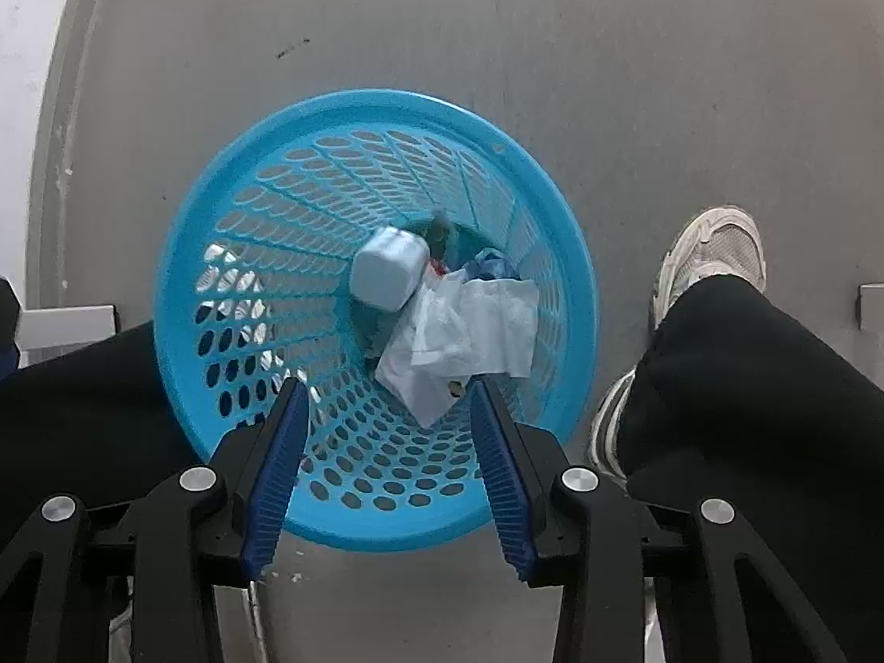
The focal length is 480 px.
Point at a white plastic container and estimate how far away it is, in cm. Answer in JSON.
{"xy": [386, 272], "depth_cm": 41.2}
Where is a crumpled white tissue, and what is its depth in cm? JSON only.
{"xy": [461, 331], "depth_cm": 37.8}
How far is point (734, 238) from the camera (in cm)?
33.9
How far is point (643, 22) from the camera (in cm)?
41.6
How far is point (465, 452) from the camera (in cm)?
31.4
